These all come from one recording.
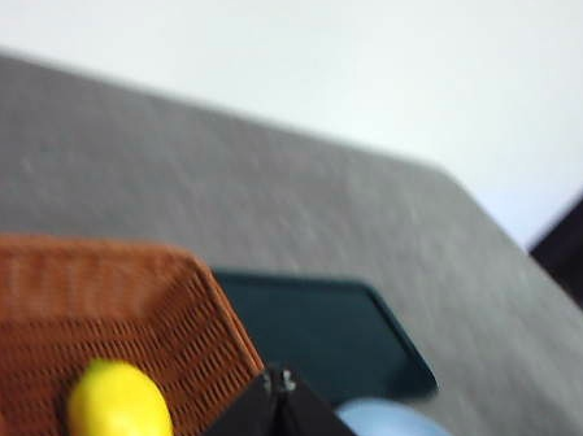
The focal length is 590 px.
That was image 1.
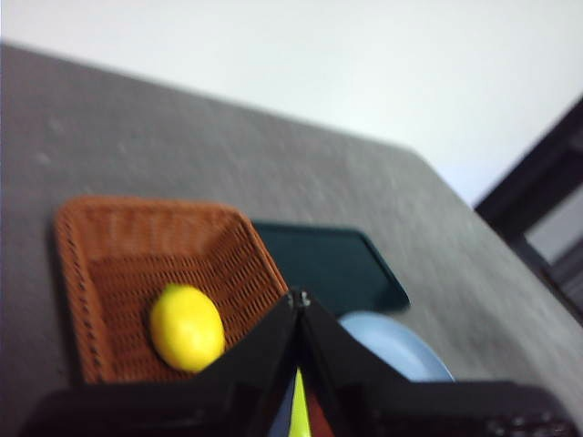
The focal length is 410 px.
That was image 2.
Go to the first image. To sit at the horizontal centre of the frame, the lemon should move right.
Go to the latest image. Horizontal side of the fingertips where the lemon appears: left
